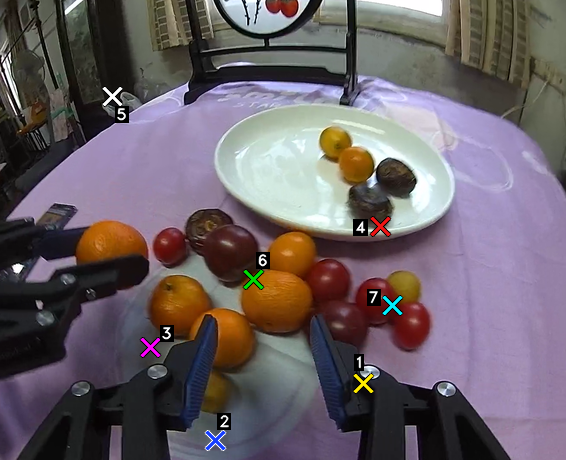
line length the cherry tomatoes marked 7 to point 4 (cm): 8.6
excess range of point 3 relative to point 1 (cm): 8.8
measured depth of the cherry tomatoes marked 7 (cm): 15.3
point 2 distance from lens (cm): 11.6
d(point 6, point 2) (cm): 10.3
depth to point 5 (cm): 119.1
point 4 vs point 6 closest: point 6
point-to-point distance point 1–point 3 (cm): 15.2
